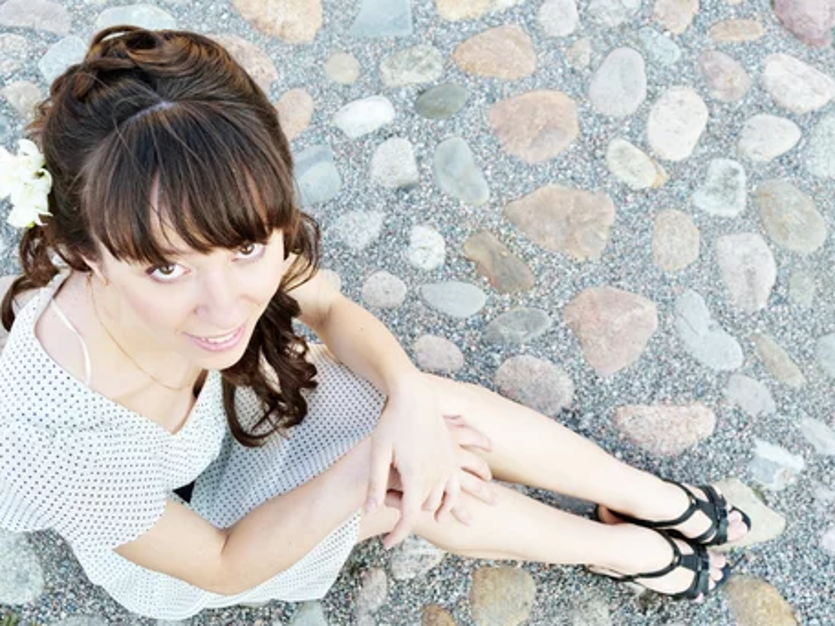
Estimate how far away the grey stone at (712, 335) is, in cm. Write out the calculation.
Edges: (677, 296), (736, 370)
True size ≈ 23.1 cm
Size in the image = √((736 - 677)² + (370 - 296)²) = 95 px
Focal length ≈ 1070 px
Distance = focal length · true size / size in the image = 1070 · 23.1 / 95 = 260.2 cm
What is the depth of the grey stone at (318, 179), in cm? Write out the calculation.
Edges: (317, 144), (317, 207)
True size ≈ 16.1 cm
Size in the image = 207 - 144 = 63 px
Distance = focal length · true size / size in the image = 1070 · 16.1 / 63 = 273.4 cm
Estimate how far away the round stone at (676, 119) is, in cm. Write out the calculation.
Edges: (676, 85), (676, 161)
True size ≈ 20.2 cm
Size in the image = 161 - 85 = 76 px
Distance = focal length · true size / size in the image = 1070 · 20.2 / 76 = 284.4 cm
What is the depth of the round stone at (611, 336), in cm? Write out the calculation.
Edges: (564, 320), (658, 320)
True size ≈ 23.1 cm
Size in the image = 658 - 564 = 94 px
Distance = focal length · true size / size in the image = 1070 · 23.1 / 94 = 262.9 cm
